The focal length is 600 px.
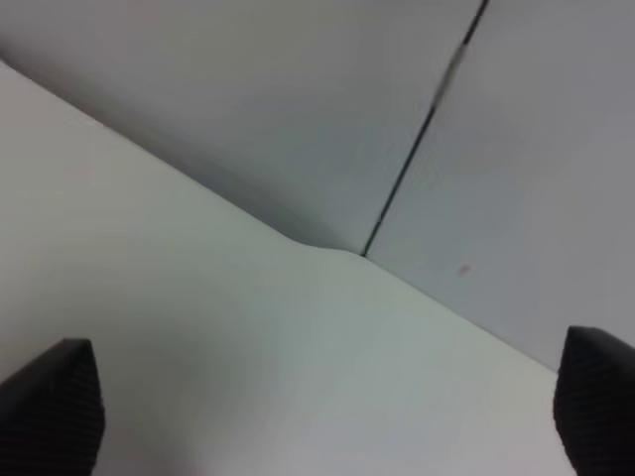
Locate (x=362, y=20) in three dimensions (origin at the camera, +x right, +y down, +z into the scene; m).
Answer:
(0.028, -0.132, 0.358)

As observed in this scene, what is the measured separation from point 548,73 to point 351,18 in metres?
0.118

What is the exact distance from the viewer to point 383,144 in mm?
411

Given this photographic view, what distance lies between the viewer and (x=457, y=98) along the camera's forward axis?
360 mm

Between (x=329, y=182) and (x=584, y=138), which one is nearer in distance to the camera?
(x=584, y=138)

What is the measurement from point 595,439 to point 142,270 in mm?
358

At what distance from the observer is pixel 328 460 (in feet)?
1.193

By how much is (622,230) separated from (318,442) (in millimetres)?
224

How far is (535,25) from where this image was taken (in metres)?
0.310

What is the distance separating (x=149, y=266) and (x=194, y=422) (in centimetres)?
12.0

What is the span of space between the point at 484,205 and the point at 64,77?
1.239 ft

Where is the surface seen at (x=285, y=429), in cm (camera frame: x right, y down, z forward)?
(-1.8, 11.6, 36.9)

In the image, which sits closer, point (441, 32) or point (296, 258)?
point (441, 32)

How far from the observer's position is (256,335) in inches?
15.96

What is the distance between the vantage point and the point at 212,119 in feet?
1.584

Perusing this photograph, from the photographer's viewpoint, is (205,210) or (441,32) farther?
(205,210)

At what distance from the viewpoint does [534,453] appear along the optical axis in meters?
0.397

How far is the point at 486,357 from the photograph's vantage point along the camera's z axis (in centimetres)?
43.7

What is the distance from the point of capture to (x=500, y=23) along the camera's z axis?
31.9cm

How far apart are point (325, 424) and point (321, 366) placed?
40 millimetres

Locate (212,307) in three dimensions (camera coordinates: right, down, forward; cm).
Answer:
(-7.1, 4.6, 41.3)
